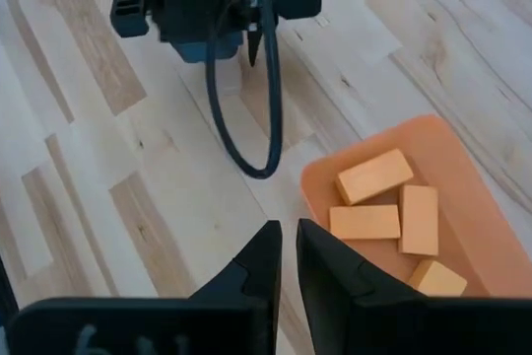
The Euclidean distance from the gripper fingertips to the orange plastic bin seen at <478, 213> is 267mm.
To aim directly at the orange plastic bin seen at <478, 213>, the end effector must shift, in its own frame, down.
